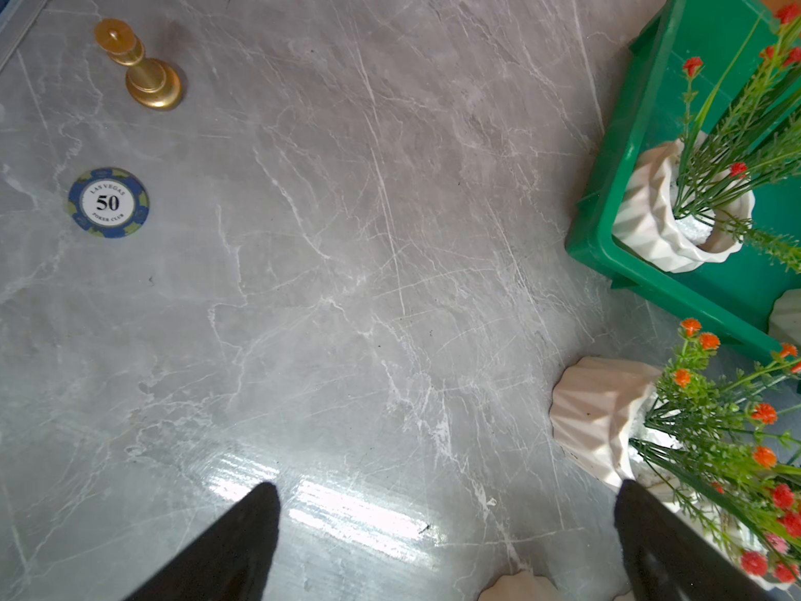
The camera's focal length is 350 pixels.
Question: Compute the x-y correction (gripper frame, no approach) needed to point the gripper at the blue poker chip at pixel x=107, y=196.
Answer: You'd move 21.0 centimetres left and 4.7 centimetres up.

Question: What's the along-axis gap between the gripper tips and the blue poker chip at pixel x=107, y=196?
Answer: Something like 15.6 centimetres.

